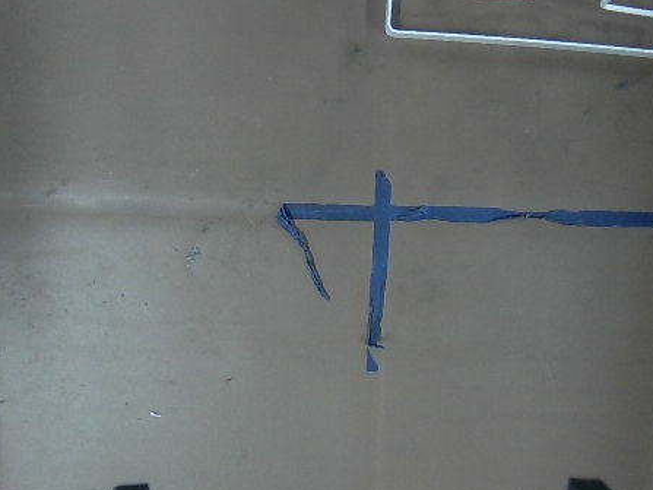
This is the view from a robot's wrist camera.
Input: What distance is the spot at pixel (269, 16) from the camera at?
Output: Around 41.2 cm
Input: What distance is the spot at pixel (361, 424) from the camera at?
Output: Around 44.2 cm
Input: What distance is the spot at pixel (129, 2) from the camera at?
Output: Around 40.8 cm
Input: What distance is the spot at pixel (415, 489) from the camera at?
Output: Around 44.8 cm
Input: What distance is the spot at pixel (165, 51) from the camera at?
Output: Around 41.2 cm
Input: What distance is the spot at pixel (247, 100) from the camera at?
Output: Around 41.7 cm
